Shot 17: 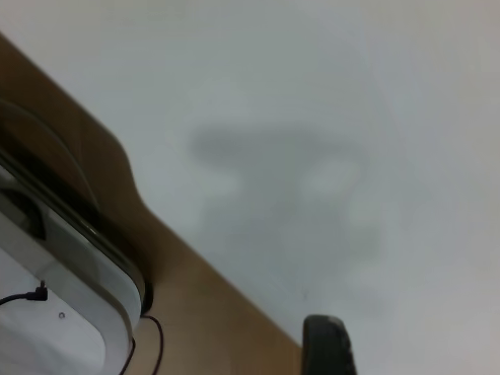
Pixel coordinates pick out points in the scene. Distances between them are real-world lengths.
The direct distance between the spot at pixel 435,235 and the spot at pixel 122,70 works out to 283mm.
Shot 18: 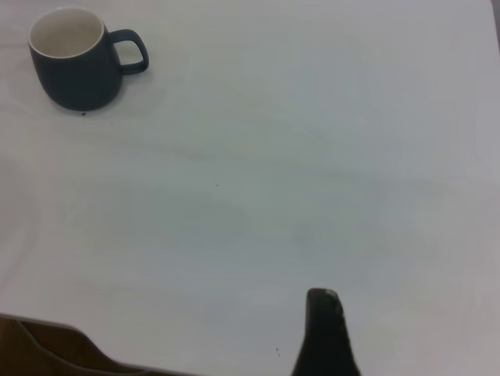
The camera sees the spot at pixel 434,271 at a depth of 497mm.
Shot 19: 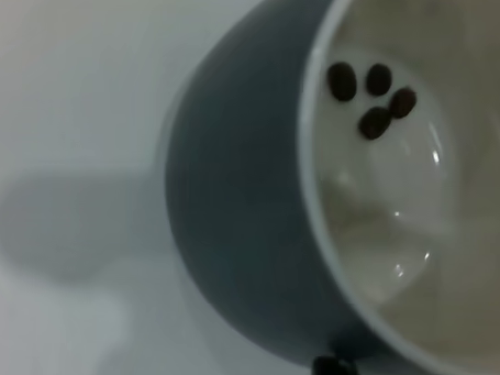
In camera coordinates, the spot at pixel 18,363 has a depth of 175mm.
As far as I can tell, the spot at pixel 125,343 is 183mm from the camera.
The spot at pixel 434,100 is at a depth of 197mm.
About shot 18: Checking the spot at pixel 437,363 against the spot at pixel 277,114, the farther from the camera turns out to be the spot at pixel 277,114.
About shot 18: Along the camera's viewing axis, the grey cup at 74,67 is 511mm out.
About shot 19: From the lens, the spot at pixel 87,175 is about 182mm away.
